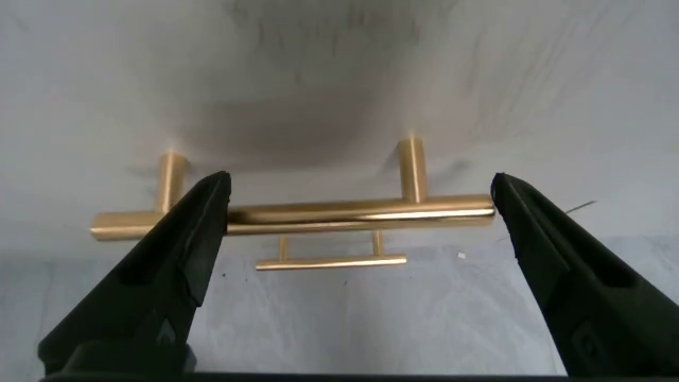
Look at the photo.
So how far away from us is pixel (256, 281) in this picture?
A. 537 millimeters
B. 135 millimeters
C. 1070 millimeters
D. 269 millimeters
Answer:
A.
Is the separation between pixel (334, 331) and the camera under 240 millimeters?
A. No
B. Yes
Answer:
A.
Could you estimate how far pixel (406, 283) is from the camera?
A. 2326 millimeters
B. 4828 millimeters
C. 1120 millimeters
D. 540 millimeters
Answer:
D.
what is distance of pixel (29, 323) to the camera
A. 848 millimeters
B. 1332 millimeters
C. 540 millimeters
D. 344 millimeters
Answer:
C.
